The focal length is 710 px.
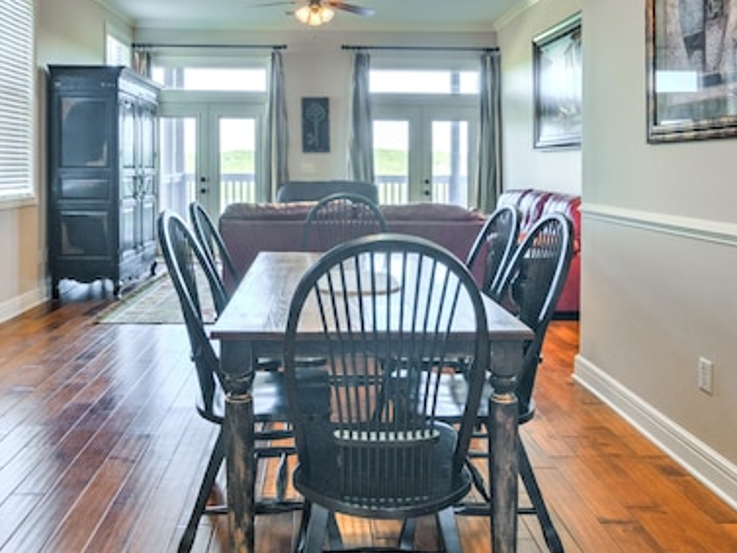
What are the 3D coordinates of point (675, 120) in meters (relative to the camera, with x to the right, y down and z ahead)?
(1.22, -0.63, 2.88)

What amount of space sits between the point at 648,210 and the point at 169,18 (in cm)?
680

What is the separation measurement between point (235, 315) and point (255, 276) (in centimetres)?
73

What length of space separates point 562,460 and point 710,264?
94 cm

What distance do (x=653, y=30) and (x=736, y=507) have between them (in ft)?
6.14

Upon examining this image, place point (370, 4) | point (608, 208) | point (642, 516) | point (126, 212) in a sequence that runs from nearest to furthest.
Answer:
point (642, 516) → point (608, 208) → point (126, 212) → point (370, 4)

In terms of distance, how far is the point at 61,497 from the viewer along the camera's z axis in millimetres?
2487

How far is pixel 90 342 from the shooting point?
460 cm

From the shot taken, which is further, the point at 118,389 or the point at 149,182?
the point at 149,182

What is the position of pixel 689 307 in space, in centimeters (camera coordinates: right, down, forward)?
(123, 11, 283)

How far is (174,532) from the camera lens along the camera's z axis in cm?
227

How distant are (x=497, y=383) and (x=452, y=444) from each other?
0.65 ft

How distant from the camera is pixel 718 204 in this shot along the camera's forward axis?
2.62m

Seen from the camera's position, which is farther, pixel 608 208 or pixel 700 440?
pixel 608 208

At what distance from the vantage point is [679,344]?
2.92m

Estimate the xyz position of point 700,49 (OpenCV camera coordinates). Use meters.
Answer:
(1.23, -0.84, 2.64)

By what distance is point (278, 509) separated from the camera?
219 cm

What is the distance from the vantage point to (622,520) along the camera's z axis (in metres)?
2.42

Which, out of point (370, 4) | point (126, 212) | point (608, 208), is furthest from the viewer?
point (370, 4)

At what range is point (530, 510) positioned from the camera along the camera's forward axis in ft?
7.36

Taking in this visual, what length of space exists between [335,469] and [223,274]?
374cm

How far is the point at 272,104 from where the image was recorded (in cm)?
862

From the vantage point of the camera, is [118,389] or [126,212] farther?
[126,212]
